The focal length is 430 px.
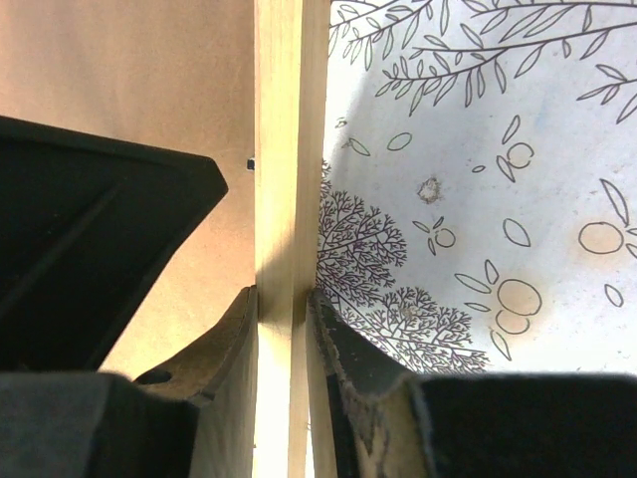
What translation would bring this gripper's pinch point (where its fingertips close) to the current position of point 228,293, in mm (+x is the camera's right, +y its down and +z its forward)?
(-23, 1, 15)

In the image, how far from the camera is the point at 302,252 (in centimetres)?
13.1

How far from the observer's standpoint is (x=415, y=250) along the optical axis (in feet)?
0.42

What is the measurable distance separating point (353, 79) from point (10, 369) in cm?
10.9

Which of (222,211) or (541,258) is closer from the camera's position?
(541,258)

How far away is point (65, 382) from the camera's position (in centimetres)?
3.1

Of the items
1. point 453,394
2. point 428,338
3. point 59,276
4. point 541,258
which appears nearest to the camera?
point 453,394

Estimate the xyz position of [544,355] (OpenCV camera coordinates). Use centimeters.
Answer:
(6.1, 3.1, 11.9)

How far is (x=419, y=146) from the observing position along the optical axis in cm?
11.9

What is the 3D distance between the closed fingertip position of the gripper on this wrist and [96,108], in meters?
0.11

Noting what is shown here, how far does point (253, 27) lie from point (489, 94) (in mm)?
69

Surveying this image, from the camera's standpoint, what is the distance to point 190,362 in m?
0.08

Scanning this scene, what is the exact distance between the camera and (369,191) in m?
0.13

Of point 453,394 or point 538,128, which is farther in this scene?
point 538,128

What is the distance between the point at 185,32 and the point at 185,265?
0.281 ft

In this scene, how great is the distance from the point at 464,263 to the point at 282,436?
90 mm

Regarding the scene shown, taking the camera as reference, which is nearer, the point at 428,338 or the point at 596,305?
the point at 596,305

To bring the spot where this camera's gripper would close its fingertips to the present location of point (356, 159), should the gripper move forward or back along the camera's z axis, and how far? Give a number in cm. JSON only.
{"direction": "back", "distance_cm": 1.9}

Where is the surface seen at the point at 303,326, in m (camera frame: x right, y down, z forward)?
(-0.005, 0.028, 0.140)

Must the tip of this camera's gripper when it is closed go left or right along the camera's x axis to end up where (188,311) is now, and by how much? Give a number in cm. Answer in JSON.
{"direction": "left", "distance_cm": 4.3}

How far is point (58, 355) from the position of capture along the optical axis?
0.09 m

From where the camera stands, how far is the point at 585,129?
0.328 feet

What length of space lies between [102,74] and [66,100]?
1.19 inches

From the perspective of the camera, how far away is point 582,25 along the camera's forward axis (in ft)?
0.31

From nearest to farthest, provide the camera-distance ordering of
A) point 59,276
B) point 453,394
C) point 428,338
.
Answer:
point 453,394 < point 59,276 < point 428,338

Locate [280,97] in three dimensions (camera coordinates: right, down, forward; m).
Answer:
(-0.011, -0.038, 0.117)

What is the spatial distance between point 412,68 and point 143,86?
97mm
